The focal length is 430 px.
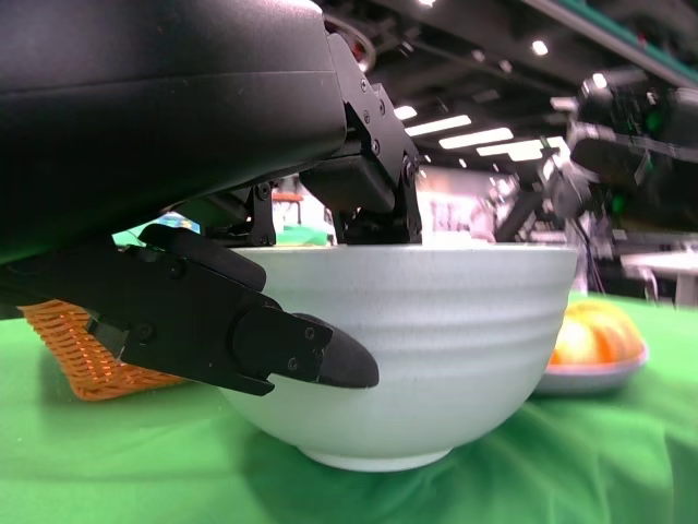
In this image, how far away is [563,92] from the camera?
5.48m

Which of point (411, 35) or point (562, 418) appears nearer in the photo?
point (562, 418)

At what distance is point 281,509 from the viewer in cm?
18.0

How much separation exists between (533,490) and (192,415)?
201 millimetres

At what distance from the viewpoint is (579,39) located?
14.842 feet

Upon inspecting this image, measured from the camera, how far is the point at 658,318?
1.772ft

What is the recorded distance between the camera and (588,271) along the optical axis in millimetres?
2547

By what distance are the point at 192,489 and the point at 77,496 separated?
1.93 inches

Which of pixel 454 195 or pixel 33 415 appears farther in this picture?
pixel 454 195

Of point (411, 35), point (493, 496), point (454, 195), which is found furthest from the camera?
point (454, 195)

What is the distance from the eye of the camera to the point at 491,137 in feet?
19.86

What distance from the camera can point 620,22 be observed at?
428.2cm

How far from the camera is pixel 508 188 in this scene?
7.561ft

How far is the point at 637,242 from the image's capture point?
9.185 ft

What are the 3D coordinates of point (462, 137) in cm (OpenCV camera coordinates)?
(151.1, -178.2, 605.7)

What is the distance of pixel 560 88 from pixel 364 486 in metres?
6.26

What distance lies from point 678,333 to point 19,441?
0.60 metres

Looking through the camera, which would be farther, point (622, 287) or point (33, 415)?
point (622, 287)

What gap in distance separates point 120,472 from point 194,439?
4.0cm

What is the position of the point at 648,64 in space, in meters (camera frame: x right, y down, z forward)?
(3.178, -2.152, 4.598)

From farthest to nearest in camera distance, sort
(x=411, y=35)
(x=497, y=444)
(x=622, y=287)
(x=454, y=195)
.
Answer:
(x=454, y=195)
(x=411, y=35)
(x=622, y=287)
(x=497, y=444)

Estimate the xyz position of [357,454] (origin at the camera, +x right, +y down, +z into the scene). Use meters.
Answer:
(0.000, 0.076, 0.169)

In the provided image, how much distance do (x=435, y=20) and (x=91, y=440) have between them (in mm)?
4926
